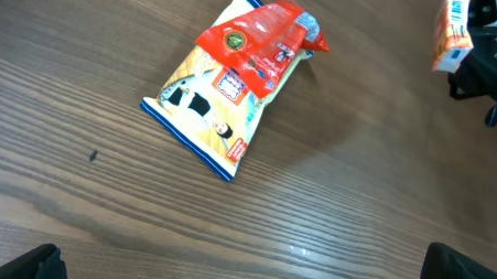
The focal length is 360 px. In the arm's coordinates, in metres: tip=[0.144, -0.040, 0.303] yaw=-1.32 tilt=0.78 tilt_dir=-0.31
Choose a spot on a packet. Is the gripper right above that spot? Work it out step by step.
Packet: pixel (255, 43)
Going straight down, the gripper lands at: (99, 215)
Gap right in the picture ≈ 0.156 m
Gap up in the picture ≈ 0.205 m
Picture right, in the arm's axes = (cos(yaw), sin(yaw)) = (cos(-1.32), sin(-1.32)) = (0.248, -0.969)
Picture up, in the arm's axes = (-sin(yaw), cos(yaw)) = (0.969, 0.248)
Move = gap right × picture right + gap up × picture up = 0.156 × (0.248, -0.969) + 0.205 × (0.969, 0.248) = (0.237, -0.100) m
Goal = tip + move = (0.144, -0.040) + (0.237, -0.100) = (0.381, -0.140) m
Distance to move = √(0.237² + (-0.100)²) = 0.257 m
Lined up (within 0.02 m)? 0.257 ≥ 0.02, so no
